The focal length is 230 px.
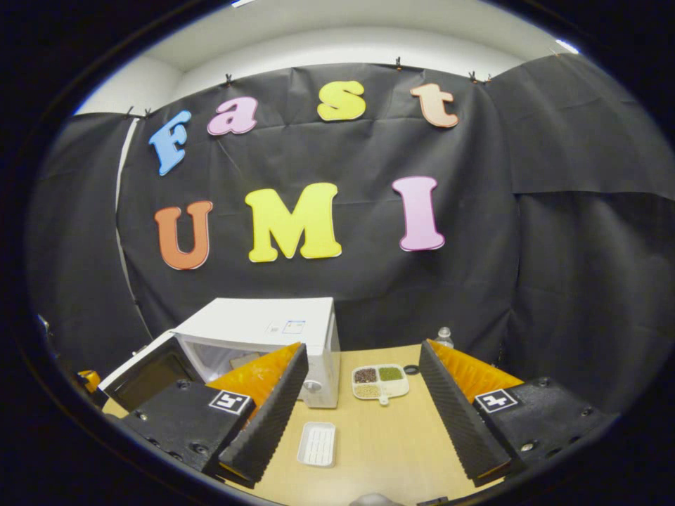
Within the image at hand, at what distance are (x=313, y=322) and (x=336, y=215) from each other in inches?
17.87

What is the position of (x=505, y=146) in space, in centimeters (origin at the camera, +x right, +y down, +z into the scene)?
(70.8, -53.5, 65.5)

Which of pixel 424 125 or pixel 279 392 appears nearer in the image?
pixel 279 392

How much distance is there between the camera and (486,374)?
0.08m

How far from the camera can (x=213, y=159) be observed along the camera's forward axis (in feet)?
2.40

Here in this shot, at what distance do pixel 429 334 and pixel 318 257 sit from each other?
23.17 inches

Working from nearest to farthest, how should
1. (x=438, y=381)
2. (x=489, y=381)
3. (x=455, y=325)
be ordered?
(x=489, y=381) < (x=438, y=381) < (x=455, y=325)

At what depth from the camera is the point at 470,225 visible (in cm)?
75.5

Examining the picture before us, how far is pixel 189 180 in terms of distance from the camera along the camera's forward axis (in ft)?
2.35

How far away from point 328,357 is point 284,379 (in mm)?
377

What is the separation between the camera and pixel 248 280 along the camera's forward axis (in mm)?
825

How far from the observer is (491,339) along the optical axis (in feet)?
2.60

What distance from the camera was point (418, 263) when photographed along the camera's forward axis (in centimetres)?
79.6

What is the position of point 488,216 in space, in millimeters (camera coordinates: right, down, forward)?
(596, -170, 737)

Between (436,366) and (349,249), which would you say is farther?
(349,249)

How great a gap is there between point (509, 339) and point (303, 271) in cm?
97.6

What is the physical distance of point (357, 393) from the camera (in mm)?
498

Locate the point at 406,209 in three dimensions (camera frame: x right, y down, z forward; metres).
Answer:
(0.246, -0.183, 0.773)

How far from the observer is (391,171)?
2.527 feet

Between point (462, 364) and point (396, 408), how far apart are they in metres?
0.50

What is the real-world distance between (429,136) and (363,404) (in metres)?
1.06

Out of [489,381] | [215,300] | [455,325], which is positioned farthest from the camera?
[455,325]

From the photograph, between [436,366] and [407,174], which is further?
[407,174]
